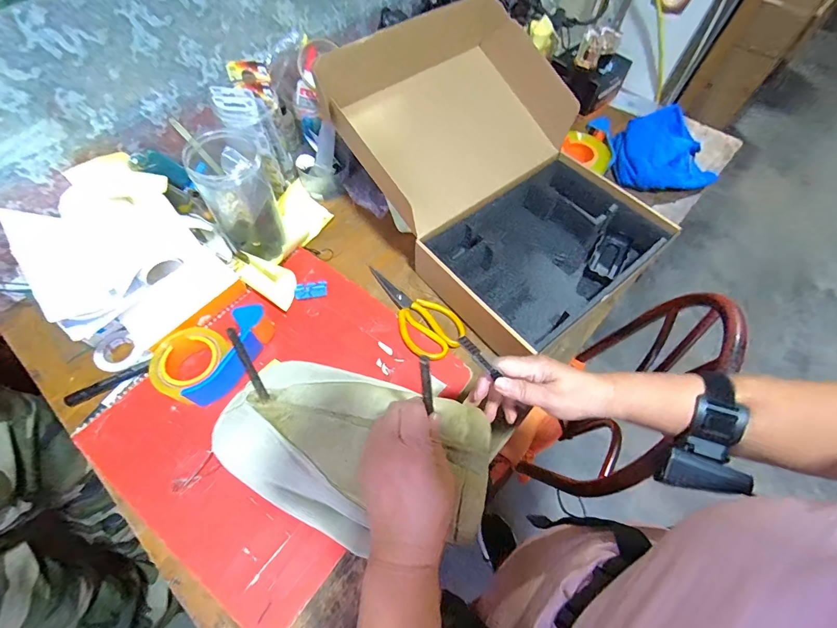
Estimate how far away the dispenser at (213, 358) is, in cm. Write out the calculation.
Edges: (150, 382), (273, 329)
True size across the line of sight ~ 18.9 cm
Size in pixels = sqrt((273 - 150)**2 + (382 - 329)**2) = 134 px
Focal length ~ 390 px
Distance from the camera = focal length * true size / size in pixels = 390 * 18.9 / 134 = 55.0 cm
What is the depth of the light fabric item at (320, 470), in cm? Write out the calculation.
Edges: (212, 429), (484, 504)
True size across the line of sight ~ 26.5 cm
Size in pixels = sqrt((484 - 212)**2 + (504 - 429)**2) = 282 px
Distance from the camera = focal length * true size / size in pixels = 390 * 26.5 / 282 = 36.6 cm
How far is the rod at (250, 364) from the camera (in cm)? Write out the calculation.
Edges: (229, 327), (266, 401)
True size across the line of sight ~ 7.7 cm
Size in pixels = sqrt((266 - 229)**2 + (401 - 327)**2) = 83 px
Distance from the camera = focal length * true size / size in pixels = 390 * 7.7 / 83 = 36.2 cm
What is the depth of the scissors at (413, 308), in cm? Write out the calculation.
Edges: (369, 268), (469, 341)
True size across the line of sight ~ 20.3 cm
Size in pixels = sqrt((469 - 369)**2 + (341 - 268)**2) = 124 px
Distance from the camera = focal length * true size / size in pixels = 390 * 20.3 / 124 = 63.8 cm
